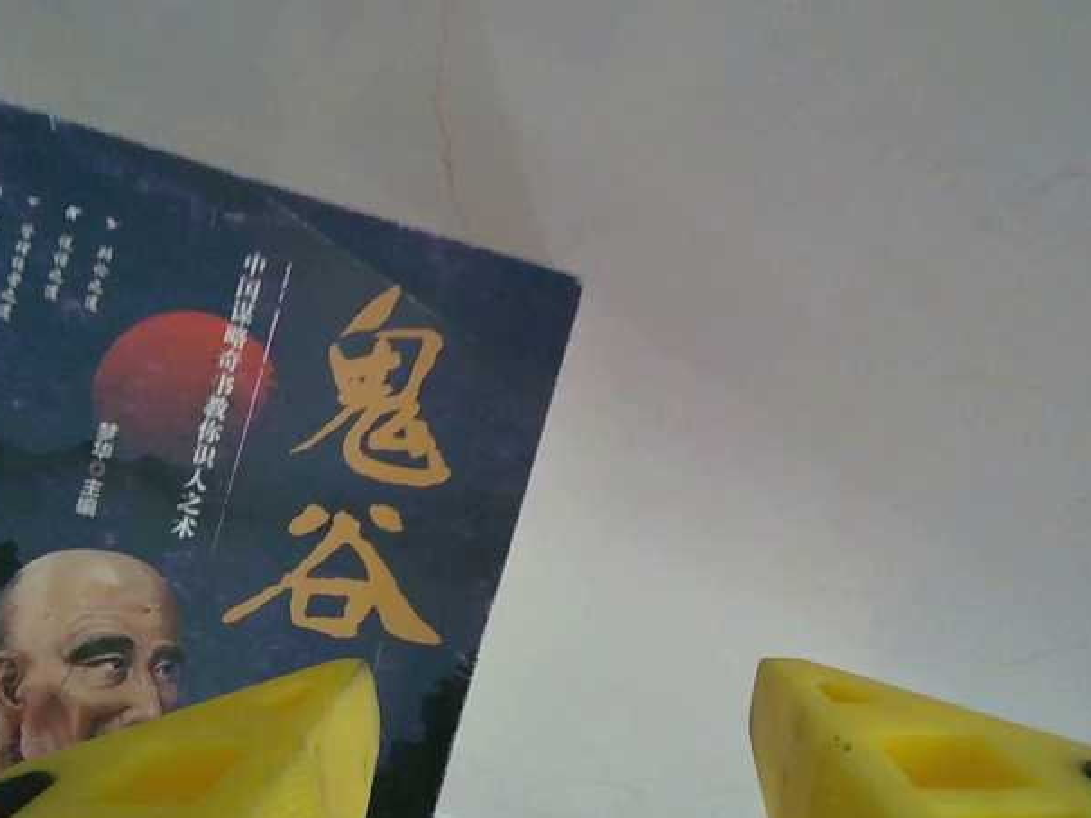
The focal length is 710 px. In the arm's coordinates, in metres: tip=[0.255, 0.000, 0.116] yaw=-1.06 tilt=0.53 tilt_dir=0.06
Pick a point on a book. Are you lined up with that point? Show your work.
Book: pixel (260, 400)
Spot straight below the gripper: (483, 582)
Error right in the image ≈ -0.051 m
Error up in the image ≈ 0.044 m
Image right, in the arm's axes = (cos(yaw), sin(yaw)) = (cos(-1.06), sin(-1.06)) = (0.489, -0.872)
Image up, in the arm's axes = (-sin(yaw), cos(yaw)) = (0.872, 0.489)
Move = error right · image right + error up · image up = -0.051 · (0.489, -0.872) + 0.044 · (0.872, 0.489) = (0.013, 0.066) m
Target = tip + move = (0.255, 0.000) + (0.013, 0.066) = (0.268, 0.066) m
Distance to move = √(0.013² + 0.066²) = 0.067 m
Lined up (within 0.02 m)? 0.067 ≥ 0.02, so no
